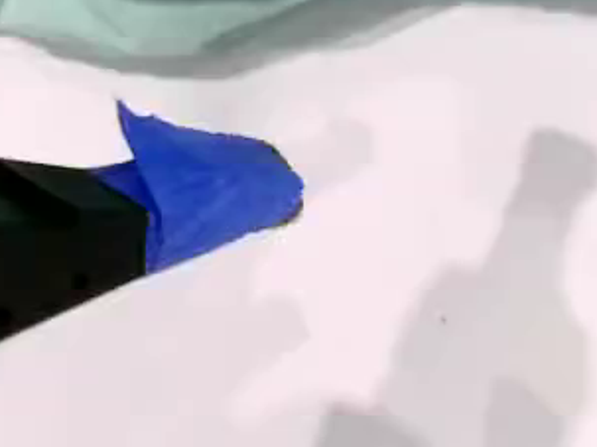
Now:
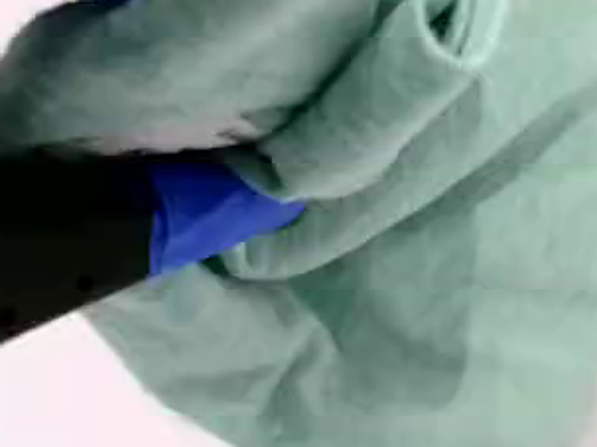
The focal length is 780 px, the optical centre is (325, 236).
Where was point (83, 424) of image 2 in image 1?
[18, 69]
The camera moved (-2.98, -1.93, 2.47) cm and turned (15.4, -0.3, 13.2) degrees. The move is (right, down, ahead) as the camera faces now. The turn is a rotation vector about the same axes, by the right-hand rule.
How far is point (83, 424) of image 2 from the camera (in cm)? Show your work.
In image 1: (18, 69)
Lens distortion: small
Corrected for the turn = (18, 69) rotated by (-15.4, 0.3, -13.2) degrees = (20, 352)
Parallax in y = 352 - 424 = -72 px
Pixels from centre = 352 - 236 = 116 px
Depth = (focal length * move down - pixels from centre * move ahead) / parallax = (780 * (-1.93) - 116 * 2.47) / (-72) = (-1505.4 - 286.52) / (-72) = -1791.92 / (-72) = 24.9 cm
